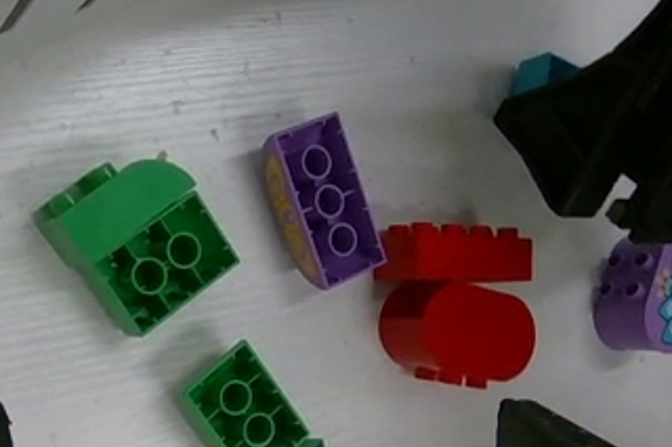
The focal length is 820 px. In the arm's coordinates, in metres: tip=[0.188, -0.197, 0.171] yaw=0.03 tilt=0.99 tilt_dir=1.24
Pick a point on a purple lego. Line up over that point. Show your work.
Purple lego: at (311, 181)
Spot straight below the gripper: (47, 377)
Offset right in the picture ~ 0.098 m
Offset up in the picture ~ 0.075 m
Picture right, in the arm's axes = (cos(yaw), sin(yaw)) = (cos(0.03), sin(0.03)) = (1.000, 0.030)
Picture up, in the arm's axes = (-sin(yaw), cos(yaw)) = (-0.030, 1.000)
Move = offset right * picture right + offset up * picture up = 0.098 * (1.000, 0.030) + 0.075 * (-0.030, 1.000) = (0.096, 0.078) m
New position = tip + move = (0.188, -0.197) + (0.096, 0.078) = (0.284, -0.119) m
Distance to move = sqrt(0.096**2 + 0.078**2) = 0.124 m
Lined up before moving (within 0.02 m)? 0.124 >= 0.02, so no
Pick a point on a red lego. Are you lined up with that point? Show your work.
Red lego: at (425, 252)
Spot straight below the gripper: (47, 377)
Offset right in the picture ~ 0.144 m
Offset up in the picture ~ 0.048 m
Picture right, in the arm's axes = (cos(yaw), sin(yaw)) = (cos(0.03), sin(0.03)) = (1.000, 0.030)
Picture up, in the arm's axes = (-sin(yaw), cos(yaw)) = (-0.030, 1.000)
Move = offset right * picture right + offset up * picture up = 0.144 * (1.000, 0.030) + 0.048 * (-0.030, 1.000) = (0.143, 0.052) m
New position = tip + move = (0.188, -0.197) + (0.143, 0.052) = (0.331, -0.145) m
Distance to move = sqrt(0.143**2 + 0.052**2) = 0.152 m
Lined up (within 0.02 m)? 0.152 >= 0.02, so no
